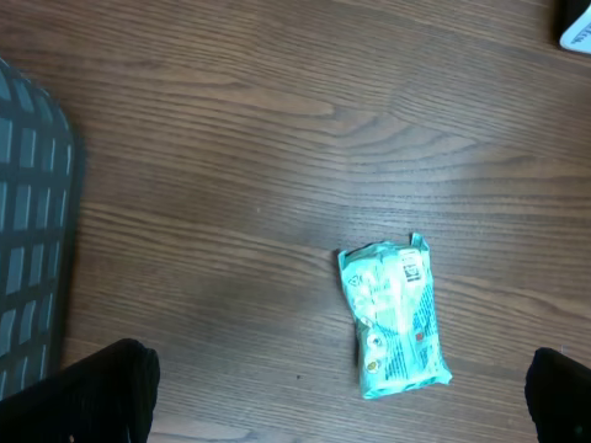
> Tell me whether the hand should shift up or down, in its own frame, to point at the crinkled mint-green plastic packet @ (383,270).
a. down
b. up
a
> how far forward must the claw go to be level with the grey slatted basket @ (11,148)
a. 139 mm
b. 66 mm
a
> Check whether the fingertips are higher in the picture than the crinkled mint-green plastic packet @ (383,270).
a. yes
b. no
b
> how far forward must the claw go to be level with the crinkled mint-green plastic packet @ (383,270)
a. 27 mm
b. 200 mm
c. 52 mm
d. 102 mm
b
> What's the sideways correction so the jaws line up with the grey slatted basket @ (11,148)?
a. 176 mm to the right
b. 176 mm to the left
b
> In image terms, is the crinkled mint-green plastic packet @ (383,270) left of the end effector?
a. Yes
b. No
b
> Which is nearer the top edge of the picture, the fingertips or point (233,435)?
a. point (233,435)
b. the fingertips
b
